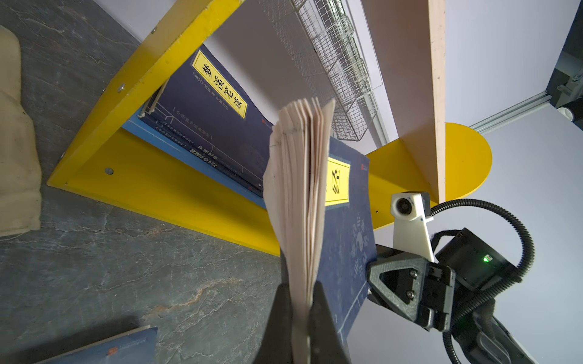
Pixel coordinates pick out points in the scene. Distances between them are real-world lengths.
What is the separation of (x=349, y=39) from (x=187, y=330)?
619mm

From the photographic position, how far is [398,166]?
1.764ft

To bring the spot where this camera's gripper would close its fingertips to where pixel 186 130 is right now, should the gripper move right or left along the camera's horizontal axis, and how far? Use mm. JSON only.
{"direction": "left", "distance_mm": 115}

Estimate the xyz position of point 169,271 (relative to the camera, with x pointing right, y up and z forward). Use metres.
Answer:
(-0.184, -0.127, 0.300)

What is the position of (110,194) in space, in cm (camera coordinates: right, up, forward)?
(-24.0, -1.9, 26.5)

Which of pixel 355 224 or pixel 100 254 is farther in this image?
pixel 100 254

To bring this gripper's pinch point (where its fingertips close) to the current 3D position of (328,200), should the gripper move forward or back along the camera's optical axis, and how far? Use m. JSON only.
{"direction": "forward", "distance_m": 0.045}

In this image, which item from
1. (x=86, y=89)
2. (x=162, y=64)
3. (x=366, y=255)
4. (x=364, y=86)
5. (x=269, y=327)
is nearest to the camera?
(x=269, y=327)

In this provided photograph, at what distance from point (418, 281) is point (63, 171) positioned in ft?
1.312

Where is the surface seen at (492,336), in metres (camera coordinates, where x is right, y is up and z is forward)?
(0.248, -0.184, 0.256)

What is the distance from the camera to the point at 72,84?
0.948 feet

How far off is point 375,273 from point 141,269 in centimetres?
29.3

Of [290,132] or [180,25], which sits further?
[180,25]

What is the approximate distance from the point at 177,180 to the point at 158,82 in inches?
9.22

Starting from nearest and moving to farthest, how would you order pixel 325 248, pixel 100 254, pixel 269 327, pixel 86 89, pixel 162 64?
pixel 269 327
pixel 325 248
pixel 162 64
pixel 100 254
pixel 86 89

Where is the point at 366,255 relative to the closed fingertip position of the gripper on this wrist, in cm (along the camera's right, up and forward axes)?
(7.1, -1.9, 10.6)

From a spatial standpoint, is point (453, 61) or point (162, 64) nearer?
point (162, 64)

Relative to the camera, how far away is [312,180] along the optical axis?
85 millimetres

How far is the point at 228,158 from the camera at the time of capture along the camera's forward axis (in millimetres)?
262

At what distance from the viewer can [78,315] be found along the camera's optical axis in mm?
209

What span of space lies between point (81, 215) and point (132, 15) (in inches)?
15.91

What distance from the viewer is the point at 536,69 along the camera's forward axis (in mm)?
674

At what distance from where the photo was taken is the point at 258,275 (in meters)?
0.454

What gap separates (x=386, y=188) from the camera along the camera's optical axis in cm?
52.5

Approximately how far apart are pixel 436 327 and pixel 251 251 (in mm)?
354

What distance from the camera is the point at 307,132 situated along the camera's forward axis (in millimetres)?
87

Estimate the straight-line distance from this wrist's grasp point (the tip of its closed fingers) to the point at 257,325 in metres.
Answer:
0.379
